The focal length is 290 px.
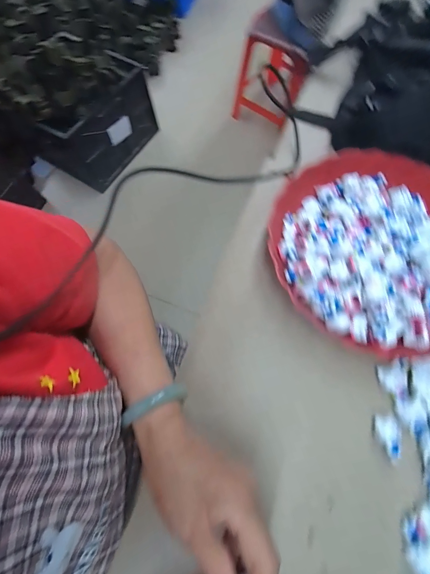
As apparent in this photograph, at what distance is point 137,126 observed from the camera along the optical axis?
115.4 cm

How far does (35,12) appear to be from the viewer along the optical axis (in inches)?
46.98

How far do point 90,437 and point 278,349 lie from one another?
20.1 centimetres

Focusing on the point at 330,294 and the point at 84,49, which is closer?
the point at 330,294

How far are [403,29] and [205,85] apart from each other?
1404mm

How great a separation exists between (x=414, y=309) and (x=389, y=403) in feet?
0.32

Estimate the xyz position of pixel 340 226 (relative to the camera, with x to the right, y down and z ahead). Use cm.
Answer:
(14.6, -7.5, 33.3)

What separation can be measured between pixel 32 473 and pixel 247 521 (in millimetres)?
148

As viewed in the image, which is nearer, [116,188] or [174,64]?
[116,188]

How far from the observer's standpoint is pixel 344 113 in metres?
0.42

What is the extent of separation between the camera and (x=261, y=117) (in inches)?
52.48

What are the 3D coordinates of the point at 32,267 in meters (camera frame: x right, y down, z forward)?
(-0.129, -0.017, 0.209)

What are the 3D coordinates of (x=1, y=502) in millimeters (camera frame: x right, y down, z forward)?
(-123, 120, 195)

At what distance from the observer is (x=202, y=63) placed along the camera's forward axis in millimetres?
1506

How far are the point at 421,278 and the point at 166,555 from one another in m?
0.35

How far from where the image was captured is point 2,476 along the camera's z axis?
193mm

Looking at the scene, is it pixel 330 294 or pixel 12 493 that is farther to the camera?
pixel 330 294

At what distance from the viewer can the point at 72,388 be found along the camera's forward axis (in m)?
0.23

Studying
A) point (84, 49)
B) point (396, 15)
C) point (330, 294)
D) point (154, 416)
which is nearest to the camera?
point (154, 416)

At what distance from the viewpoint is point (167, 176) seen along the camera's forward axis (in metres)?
1.24

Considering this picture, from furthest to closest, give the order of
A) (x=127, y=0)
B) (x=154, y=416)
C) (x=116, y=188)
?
(x=127, y=0) > (x=116, y=188) > (x=154, y=416)

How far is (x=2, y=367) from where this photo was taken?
0.611 feet

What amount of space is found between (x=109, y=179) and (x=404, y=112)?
1180 mm
